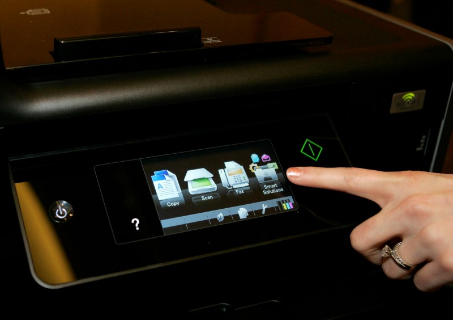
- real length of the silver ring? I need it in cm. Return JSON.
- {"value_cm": 2.1}
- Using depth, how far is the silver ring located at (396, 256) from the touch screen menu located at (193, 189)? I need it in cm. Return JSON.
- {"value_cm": 12.8}
